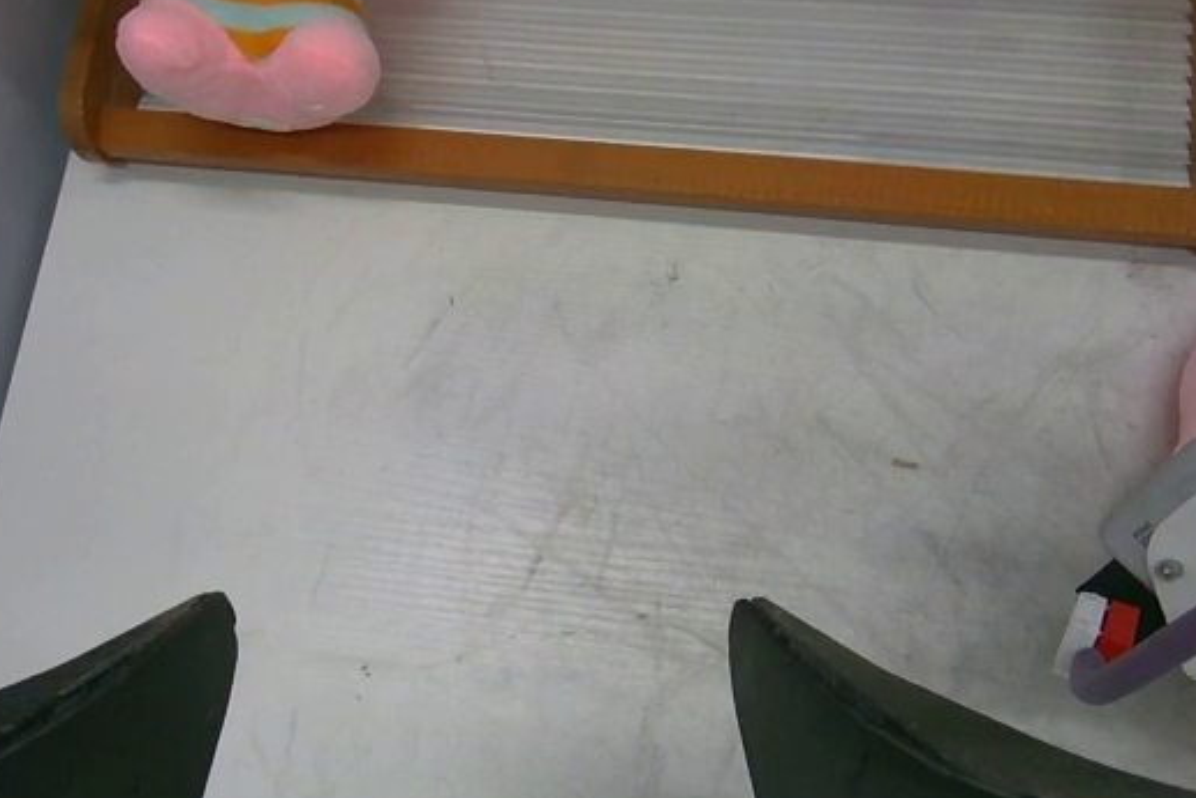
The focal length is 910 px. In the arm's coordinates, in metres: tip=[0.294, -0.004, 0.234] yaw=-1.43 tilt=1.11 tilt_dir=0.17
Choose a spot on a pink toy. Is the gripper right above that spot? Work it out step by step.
Pink toy: at (246, 35)
Spot straight below the gripper: (550, 673)
Gap right in the image ≈ -0.107 m
Gap up in the image ≈ 0.227 m
Image right, in the arm's axes = (cos(yaw), sin(yaw)) = (cos(-1.43), sin(-1.43)) = (0.140, -0.990)
Image up, in the arm's axes = (-sin(yaw), cos(yaw)) = (0.990, 0.140)
Move = gap right × image right + gap up × image up = -0.107 × (0.140, -0.990) + 0.227 × (0.990, 0.140) = (0.210, 0.138) m
Goal = tip + move = (0.294, -0.004) + (0.210, 0.138) = (0.504, 0.134) m
Distance to move = √(0.210² + 0.138²) = 0.251 m
Lined up (within 0.02 m)? 0.251 ≥ 0.02, so no
